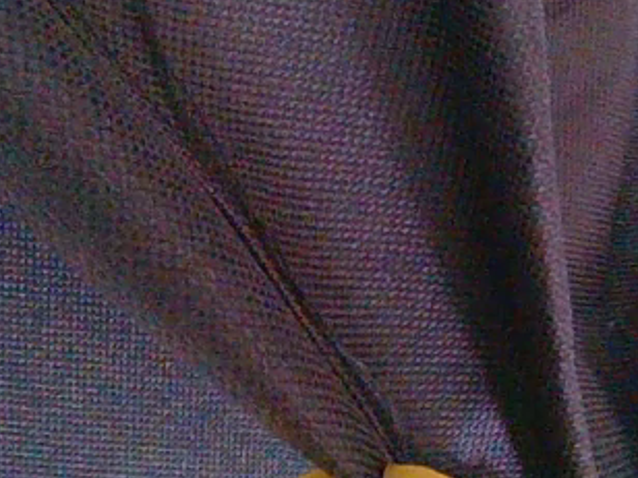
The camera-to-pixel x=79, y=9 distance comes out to 8.7 cm.
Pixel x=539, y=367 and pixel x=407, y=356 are 1.9 cm apart.
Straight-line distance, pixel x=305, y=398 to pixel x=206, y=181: 2.6 cm.
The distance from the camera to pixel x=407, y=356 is 9.9 cm.
